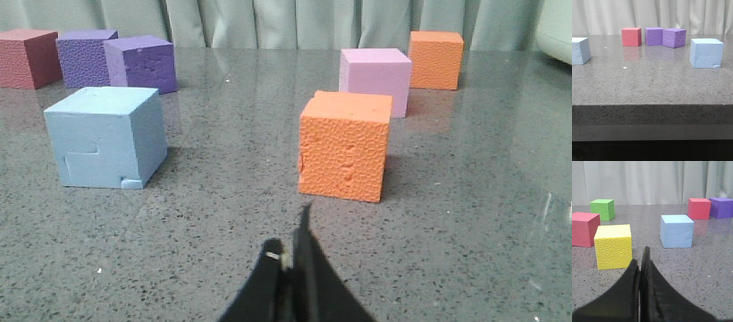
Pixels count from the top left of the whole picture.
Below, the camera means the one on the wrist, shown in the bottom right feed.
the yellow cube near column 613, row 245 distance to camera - 0.268 m
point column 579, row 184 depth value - 0.710 m
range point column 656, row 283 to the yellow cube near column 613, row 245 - 0.194 m
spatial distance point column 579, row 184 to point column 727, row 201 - 0.604 m
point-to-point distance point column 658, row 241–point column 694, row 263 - 0.113 m
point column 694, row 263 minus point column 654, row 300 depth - 0.238 m
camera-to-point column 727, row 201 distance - 0.553 m
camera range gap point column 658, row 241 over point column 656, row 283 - 0.309 m
